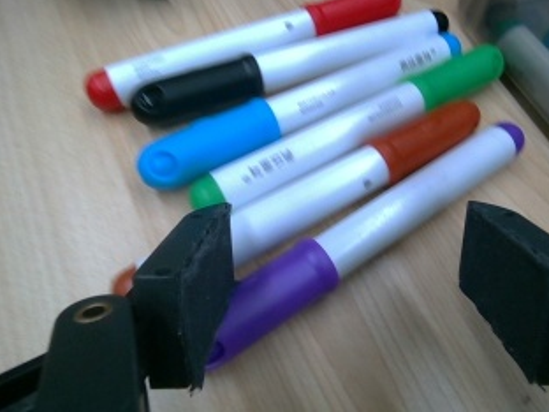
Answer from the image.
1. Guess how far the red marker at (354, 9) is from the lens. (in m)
Maybe 0.161 m.
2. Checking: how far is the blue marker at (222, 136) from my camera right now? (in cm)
Looks like 12.4 cm.
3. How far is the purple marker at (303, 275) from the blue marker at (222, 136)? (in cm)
approx 5.3 cm
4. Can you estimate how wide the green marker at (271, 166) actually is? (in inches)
Somewhere near 0.5 in.
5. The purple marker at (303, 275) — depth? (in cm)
I'd estimate 10.5 cm.
